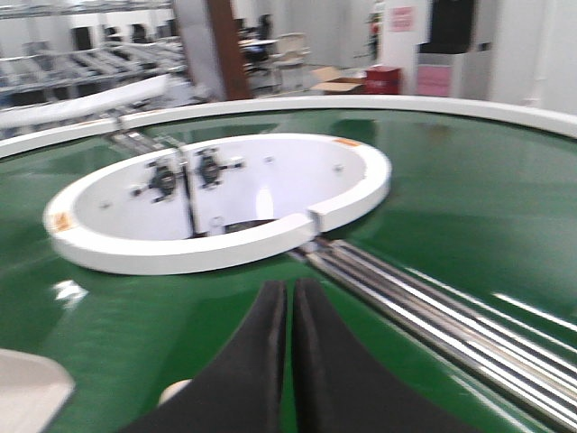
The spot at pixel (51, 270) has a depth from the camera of 65.9 cm.
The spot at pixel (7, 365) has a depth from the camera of 40.1 cm.
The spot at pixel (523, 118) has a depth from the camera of 119.1 cm.
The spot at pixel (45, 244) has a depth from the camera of 74.1 cm.
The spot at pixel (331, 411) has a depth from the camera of 6.8 cm.
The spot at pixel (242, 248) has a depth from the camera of 61.2 cm.
